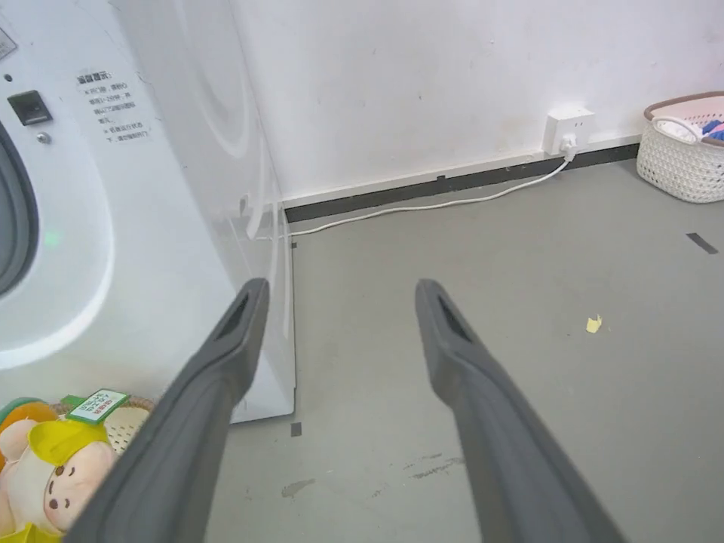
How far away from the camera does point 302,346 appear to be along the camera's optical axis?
0.654 m

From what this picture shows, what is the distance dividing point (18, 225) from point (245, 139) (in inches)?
12.35

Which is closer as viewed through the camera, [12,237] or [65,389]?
[12,237]

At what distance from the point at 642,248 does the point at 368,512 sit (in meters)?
0.699

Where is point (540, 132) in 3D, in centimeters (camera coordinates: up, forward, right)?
(32.9, 89.2, 41.8)

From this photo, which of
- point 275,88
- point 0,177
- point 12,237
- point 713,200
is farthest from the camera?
point 713,200

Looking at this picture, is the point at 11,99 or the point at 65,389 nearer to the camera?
the point at 11,99

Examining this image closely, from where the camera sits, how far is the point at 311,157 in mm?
835

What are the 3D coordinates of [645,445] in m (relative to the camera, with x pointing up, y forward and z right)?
(-0.222, 0.489, 0.361)

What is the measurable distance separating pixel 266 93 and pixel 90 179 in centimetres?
53.7

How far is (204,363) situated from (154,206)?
255mm

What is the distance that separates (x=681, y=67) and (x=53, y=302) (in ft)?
4.127

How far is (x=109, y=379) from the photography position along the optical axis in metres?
0.415

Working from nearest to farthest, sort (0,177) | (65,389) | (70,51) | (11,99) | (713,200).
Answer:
(70,51)
(11,99)
(0,177)
(65,389)
(713,200)

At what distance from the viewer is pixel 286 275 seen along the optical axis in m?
0.705

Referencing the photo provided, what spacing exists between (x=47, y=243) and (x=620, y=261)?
34.62 inches

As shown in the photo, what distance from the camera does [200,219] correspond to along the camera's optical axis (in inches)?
11.74

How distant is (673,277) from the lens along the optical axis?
687 millimetres

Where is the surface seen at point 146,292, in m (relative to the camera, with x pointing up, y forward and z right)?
(-0.020, 0.337, -0.207)

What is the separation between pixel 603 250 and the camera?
2.464 feet

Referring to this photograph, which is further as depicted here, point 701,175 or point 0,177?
point 701,175

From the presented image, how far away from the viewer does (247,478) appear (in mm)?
495

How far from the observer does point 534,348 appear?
2.009ft
